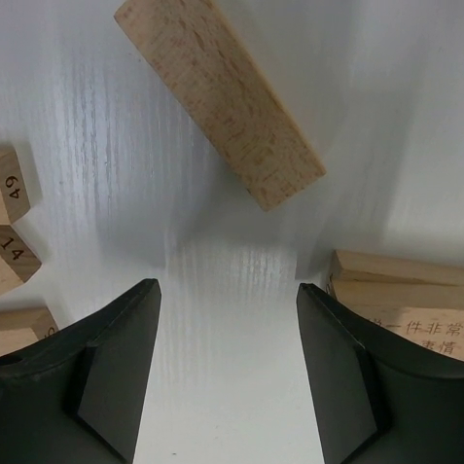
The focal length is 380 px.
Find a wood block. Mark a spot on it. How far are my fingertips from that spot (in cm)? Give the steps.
Where the fingertips would meet: at (224, 293), depth: about 14.9 cm
Wood block: at (184, 38), depth: about 10.7 cm
Forward = object depth - fingertip depth = 10.7 - 14.9 = -4.2 cm
Right of the fingertips: about -1.1 cm
Down from the fingertips: about -7.8 cm
Total distance = sqrt(forward^2 + right^2 + down^2) = sqrt((-4.2)^2 + (-1.1)^2 + (-7.8)^2) = 8.9 cm
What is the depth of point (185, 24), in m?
0.106
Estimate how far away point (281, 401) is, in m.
0.193
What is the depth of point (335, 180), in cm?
13.7
